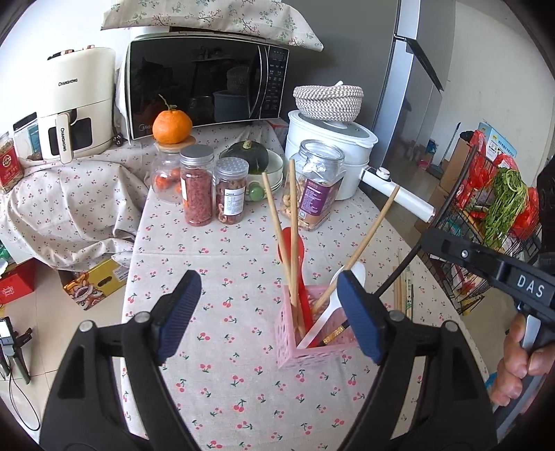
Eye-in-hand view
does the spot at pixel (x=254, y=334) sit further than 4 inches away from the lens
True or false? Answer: true
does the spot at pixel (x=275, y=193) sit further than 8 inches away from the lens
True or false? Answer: true
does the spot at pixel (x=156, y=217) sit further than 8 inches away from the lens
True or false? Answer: true
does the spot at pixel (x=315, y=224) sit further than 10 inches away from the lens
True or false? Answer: true
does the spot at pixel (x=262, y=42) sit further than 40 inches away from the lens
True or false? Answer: false
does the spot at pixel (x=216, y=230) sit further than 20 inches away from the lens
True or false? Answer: false
